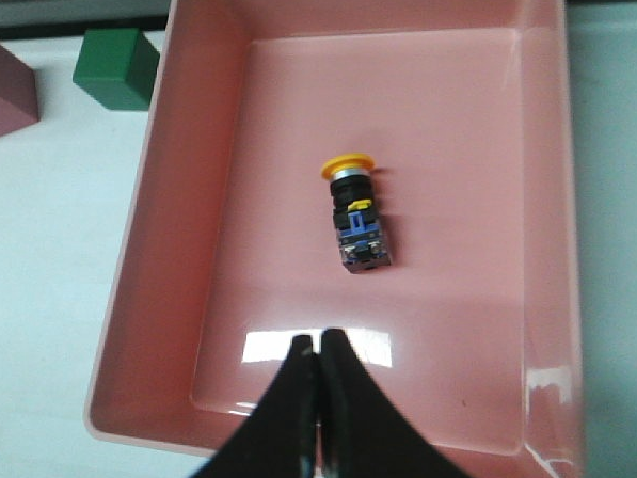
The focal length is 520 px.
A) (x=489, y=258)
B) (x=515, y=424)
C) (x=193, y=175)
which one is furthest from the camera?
(x=193, y=175)

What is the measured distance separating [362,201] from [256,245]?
0.284ft

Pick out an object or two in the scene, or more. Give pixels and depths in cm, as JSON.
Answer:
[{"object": "small yellow-capped push-button switch", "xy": [355, 218], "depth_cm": 31.7}]

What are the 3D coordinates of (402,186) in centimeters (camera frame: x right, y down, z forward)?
(5.7, -3.6, 35.0)

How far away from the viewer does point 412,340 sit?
0.321 meters

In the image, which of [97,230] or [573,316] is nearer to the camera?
[573,316]

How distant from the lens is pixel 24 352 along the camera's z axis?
385 mm

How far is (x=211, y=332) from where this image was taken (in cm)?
35.3

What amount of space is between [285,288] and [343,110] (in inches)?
5.30

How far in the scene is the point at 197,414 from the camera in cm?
33.5

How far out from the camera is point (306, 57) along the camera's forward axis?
0.395 metres

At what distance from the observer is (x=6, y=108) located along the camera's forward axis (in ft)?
1.390

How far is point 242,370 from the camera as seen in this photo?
1.118ft

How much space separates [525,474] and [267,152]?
0.845 ft

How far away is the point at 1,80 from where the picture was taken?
42.5cm

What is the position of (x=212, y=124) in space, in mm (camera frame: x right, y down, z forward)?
(-77, -84, 382)

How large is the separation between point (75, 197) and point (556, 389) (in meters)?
0.358

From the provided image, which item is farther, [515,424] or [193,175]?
[193,175]
